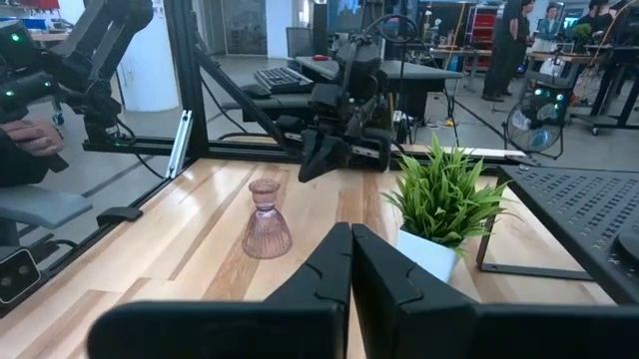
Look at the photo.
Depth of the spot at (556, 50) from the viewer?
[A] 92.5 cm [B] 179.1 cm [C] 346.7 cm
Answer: C
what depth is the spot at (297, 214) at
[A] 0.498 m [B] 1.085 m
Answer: A
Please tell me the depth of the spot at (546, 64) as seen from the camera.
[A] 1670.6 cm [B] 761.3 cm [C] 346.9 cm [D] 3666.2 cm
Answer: C
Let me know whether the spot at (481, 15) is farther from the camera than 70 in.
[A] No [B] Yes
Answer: B
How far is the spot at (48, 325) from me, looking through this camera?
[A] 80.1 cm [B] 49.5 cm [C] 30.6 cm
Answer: C
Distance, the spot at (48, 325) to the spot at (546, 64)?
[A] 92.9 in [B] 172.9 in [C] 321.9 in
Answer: B
